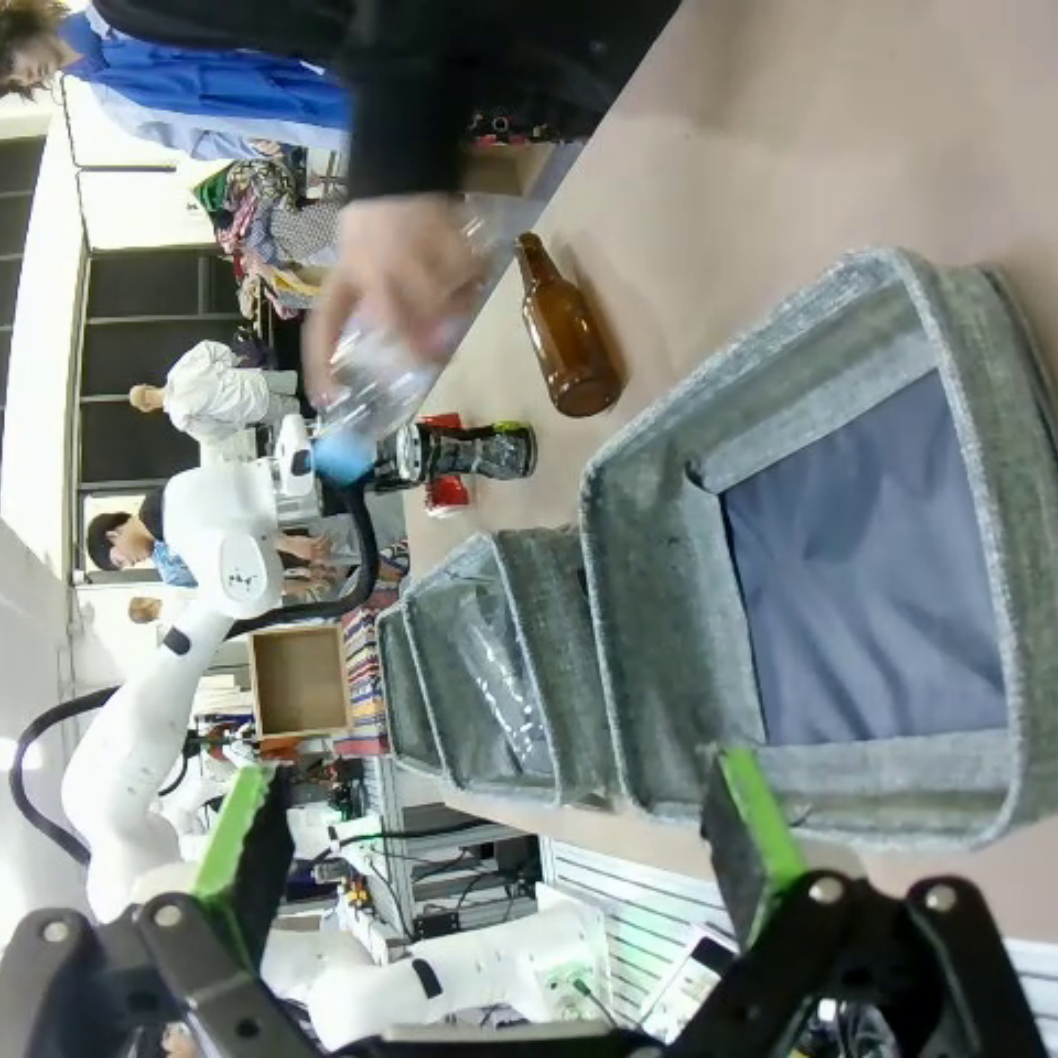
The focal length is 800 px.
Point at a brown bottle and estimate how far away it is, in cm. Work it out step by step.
Location: (580, 375)
Edge pixels: (529, 336), (590, 311)
Span in the image = √((590 - 529)² + (336 - 311)²) = 66 px
Real span ≈ 5.3 cm
Distance from the camera = focal length × real span / span in the image = 800 × 5.3 / 66 = 64.2 cm
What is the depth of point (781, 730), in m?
0.439
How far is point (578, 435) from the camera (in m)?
0.685
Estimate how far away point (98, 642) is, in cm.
536.1
